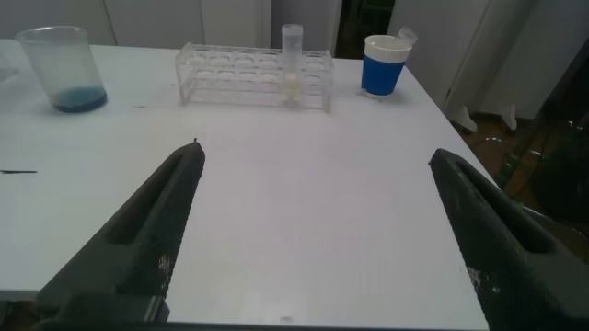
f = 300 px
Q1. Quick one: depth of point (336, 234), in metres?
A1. 0.303 meters from the camera.

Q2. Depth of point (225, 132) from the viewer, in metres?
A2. It's 0.425 meters away.

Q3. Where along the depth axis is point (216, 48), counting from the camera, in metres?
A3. I'd estimate 0.492 meters.

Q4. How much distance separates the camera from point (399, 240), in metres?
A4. It's roughly 0.301 meters from the lens.

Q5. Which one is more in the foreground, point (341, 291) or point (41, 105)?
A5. Point (341, 291) is the nearer one.

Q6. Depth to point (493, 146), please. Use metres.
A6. 1.664 meters, roughly.

